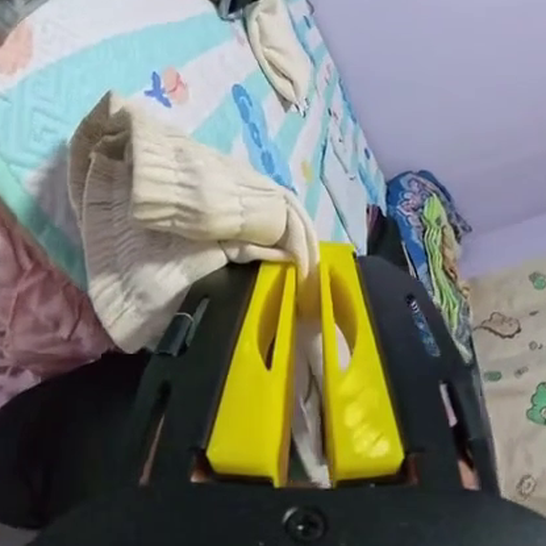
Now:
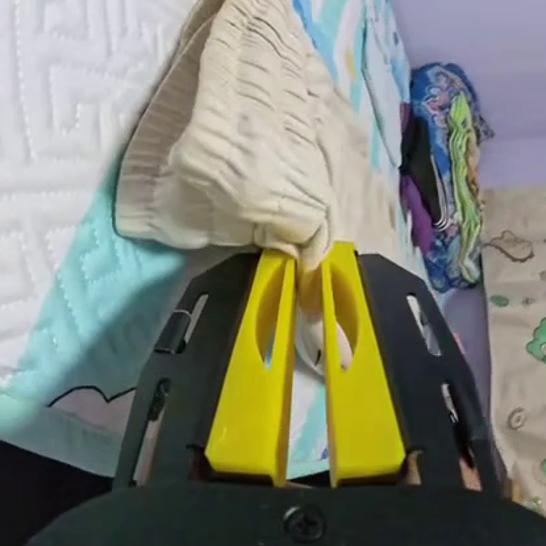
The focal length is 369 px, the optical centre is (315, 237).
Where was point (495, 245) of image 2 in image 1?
[484, 327]
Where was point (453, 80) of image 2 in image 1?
[424, 185]
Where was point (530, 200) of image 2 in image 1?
[513, 281]
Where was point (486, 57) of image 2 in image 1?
[451, 159]
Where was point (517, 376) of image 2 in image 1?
[521, 444]
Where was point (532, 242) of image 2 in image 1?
[518, 318]
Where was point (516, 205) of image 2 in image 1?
[500, 288]
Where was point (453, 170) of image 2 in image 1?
[429, 261]
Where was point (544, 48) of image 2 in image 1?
[501, 140]
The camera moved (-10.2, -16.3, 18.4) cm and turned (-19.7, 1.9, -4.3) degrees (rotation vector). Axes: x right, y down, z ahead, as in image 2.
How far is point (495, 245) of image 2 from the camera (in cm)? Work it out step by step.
Same point in image 1: (484, 327)
Lens distortion: too large to triangulate
Depth ≈ 198.5 cm
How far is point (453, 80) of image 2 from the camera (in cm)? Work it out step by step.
Same point in image 1: (424, 185)
Lens distortion: too large to triangulate
Depth ≈ 194.2 cm
